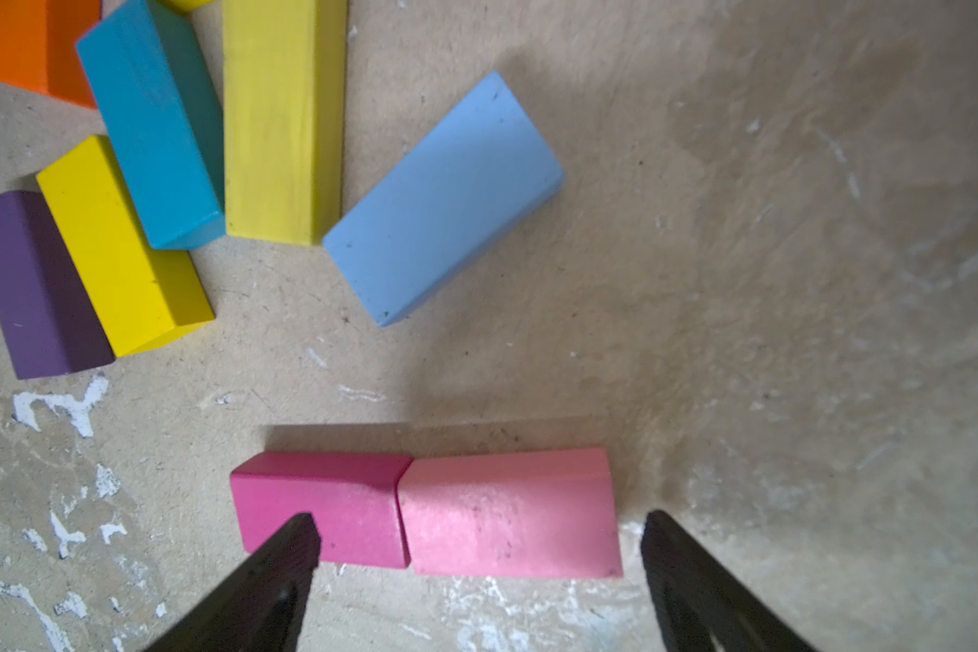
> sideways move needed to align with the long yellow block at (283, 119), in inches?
left 2.1 inches
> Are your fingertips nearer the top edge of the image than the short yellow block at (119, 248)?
no
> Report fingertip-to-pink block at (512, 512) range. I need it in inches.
0.4 inches
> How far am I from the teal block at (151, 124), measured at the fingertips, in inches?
5.6 inches
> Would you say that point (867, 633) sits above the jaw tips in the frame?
no
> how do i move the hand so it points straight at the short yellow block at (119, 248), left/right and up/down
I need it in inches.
left 4.5 inches and up 2.2 inches
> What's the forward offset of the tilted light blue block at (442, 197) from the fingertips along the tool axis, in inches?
1.3 inches
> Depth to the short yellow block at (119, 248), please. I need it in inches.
4.6 inches
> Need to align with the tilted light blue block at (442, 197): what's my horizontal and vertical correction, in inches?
left 0.4 inches and up 2.9 inches
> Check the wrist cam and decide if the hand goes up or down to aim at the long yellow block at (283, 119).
up
